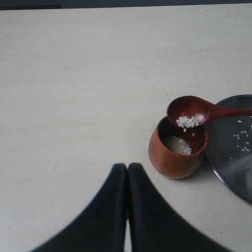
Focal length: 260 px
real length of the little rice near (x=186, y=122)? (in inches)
The maximum extent of the little rice near (x=186, y=122) is roughly 1.1 inches.
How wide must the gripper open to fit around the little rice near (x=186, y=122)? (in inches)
Width-wise, the little rice near (x=186, y=122) comes in at 0.7 inches.
